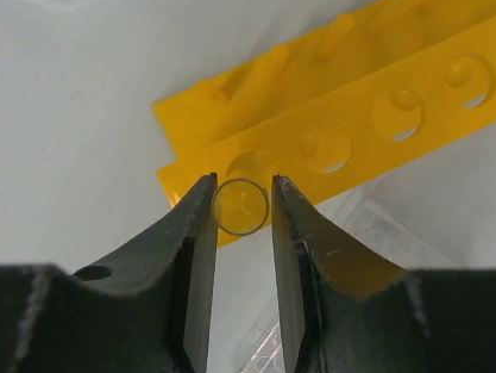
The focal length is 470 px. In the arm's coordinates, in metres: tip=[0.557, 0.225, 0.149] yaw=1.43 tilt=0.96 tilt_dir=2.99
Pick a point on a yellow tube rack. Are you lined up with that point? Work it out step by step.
Yellow tube rack: pixel (432, 98)
Spot straight below the gripper: (243, 181)
Offset right in the picture ~ 0.076 m
Offset up in the picture ~ 0.033 m
Picture right, in the arm's axes = (cos(yaw), sin(yaw)) = (cos(1.43), sin(1.43)) = (0.140, 0.990)
Picture up, in the arm's axes = (-sin(yaw), cos(yaw)) = (-0.990, 0.140)
Move = offset right * picture right + offset up * picture up = 0.076 * (0.140, 0.990) + 0.033 * (-0.990, 0.140) = (-0.022, 0.080) m
Target = tip + move = (0.557, 0.225) + (-0.022, 0.080) = (0.535, 0.305) m
Distance to move = sqrt((-0.022)**2 + 0.080**2) = 0.083 m
Lined up (within 0.02 m)? 0.083 >= 0.02, so no
